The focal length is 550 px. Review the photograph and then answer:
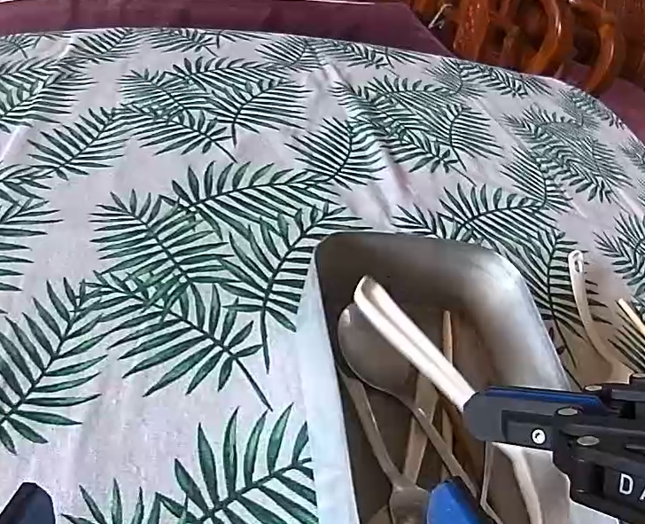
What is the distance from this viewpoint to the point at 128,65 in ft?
1.654

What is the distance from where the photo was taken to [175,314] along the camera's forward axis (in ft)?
0.948

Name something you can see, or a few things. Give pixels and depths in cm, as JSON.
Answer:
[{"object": "fork", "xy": [407, 338], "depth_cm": 24.5}, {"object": "tray", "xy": [430, 258], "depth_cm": 30.3}]

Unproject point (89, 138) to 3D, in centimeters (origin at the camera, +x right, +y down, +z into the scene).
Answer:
(-18.0, -10.2, 39.6)

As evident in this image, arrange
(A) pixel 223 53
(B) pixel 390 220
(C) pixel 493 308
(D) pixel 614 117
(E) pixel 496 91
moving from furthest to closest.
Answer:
(D) pixel 614 117 → (E) pixel 496 91 → (A) pixel 223 53 → (B) pixel 390 220 → (C) pixel 493 308

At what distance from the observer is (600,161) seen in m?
0.598

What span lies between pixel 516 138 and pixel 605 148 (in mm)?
177

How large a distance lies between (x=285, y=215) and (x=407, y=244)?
0.105 m

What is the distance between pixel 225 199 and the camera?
0.370 m

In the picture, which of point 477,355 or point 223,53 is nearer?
point 477,355

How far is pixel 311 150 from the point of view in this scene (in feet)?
1.449

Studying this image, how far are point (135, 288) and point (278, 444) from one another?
12.2 cm

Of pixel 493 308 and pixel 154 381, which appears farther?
pixel 493 308

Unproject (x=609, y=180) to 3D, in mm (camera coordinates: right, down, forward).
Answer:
(333, -103, 567)

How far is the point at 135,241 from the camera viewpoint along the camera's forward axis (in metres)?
0.323

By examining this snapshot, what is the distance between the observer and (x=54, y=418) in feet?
0.741

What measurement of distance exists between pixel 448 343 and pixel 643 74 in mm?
1622

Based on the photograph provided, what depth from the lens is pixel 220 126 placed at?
0.443 m
